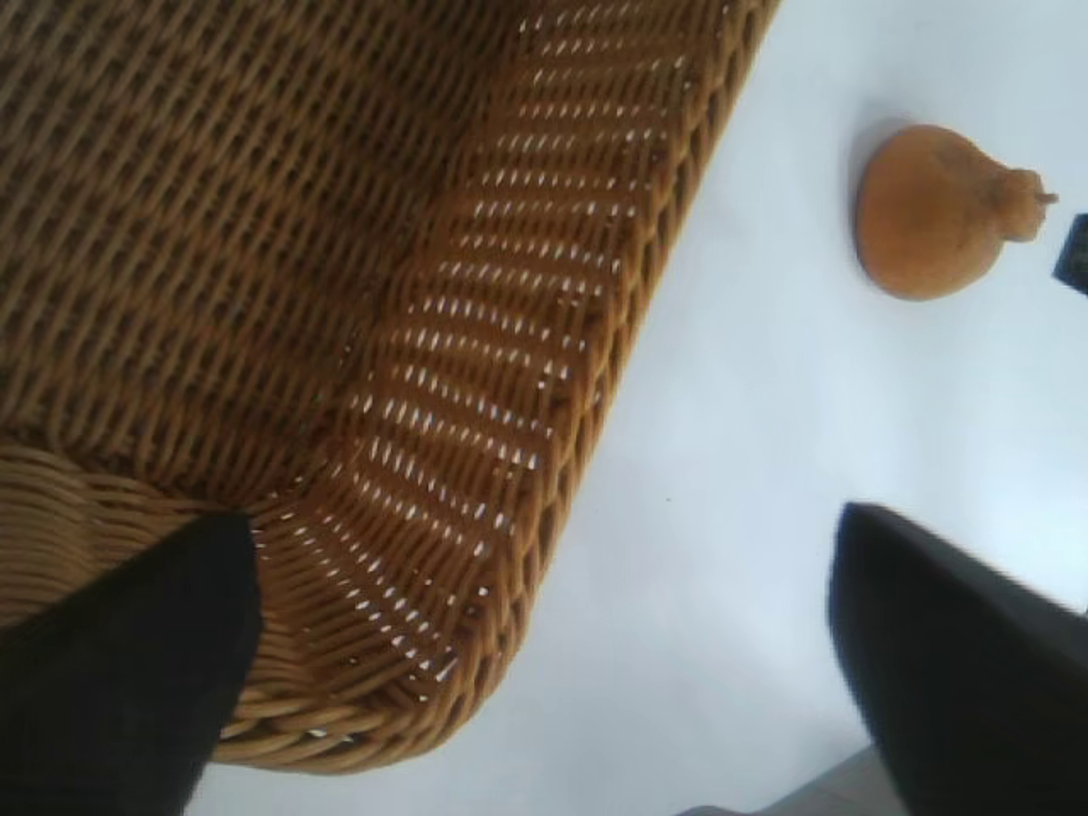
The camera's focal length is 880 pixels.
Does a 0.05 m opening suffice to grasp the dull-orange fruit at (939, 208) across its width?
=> no
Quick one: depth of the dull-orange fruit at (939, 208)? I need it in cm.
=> 38.2 cm
